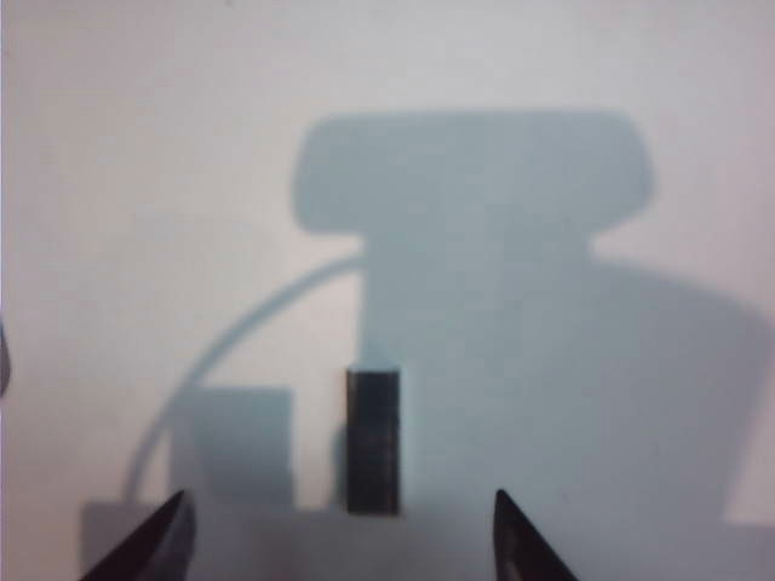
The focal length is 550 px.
The small grey metal staple bar, left or right of the fingertips, and how much? Use a full sentence.

Seen from the wrist camera, the small grey metal staple bar is offset from the fingertips by 0.3 cm to the right.

tcp to the small grey metal staple bar along the approach axis, how far
Use a full sentence.

The forward offset of the small grey metal staple bar from the gripper's fingertips along the approach axis is 3.1 cm.

